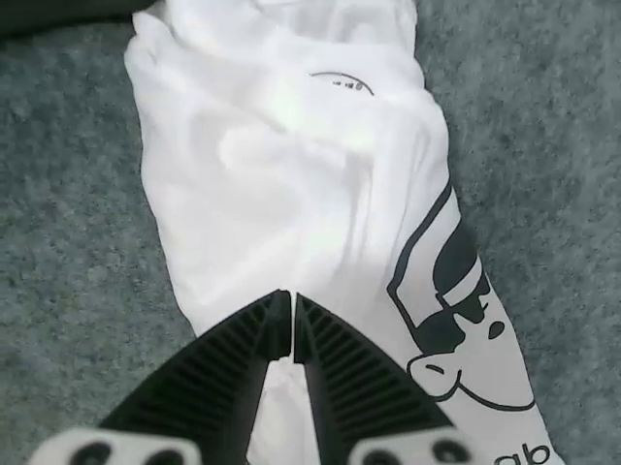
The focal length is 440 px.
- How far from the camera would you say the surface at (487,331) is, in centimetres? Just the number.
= 19.7
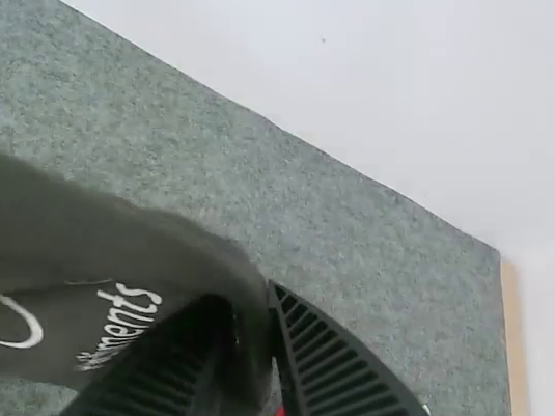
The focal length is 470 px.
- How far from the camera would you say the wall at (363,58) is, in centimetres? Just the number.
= 47.7
